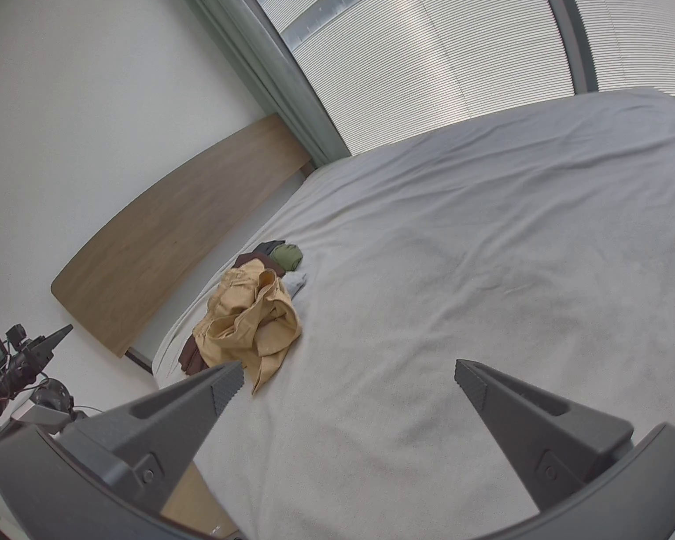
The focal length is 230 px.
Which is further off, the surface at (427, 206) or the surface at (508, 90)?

The surface at (508, 90).

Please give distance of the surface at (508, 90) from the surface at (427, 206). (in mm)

Approx. 937 millimeters.

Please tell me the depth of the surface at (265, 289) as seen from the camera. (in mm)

Approx. 464 millimeters.

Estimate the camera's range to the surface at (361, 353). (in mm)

Approx. 337 millimeters.

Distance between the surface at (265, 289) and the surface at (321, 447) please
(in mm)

Approx. 306 millimeters.

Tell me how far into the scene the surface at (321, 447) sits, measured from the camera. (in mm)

Approx. 260 millimeters.

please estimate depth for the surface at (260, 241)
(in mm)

Approx. 937 millimeters.

